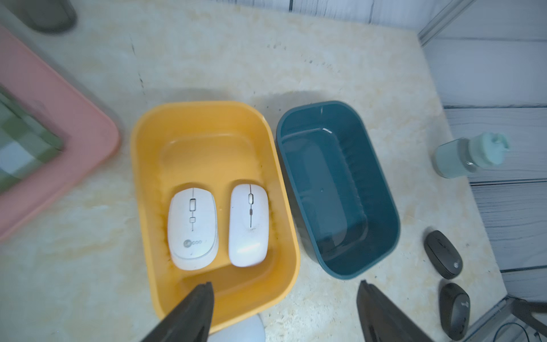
Suppose the picture is rotated 180 degrees. Which side of the gripper would the white mouse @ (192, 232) then be on, right or left?
right
To get farther from the white mouse, which way should the gripper slide sideways in the camera's view, right or left?
right
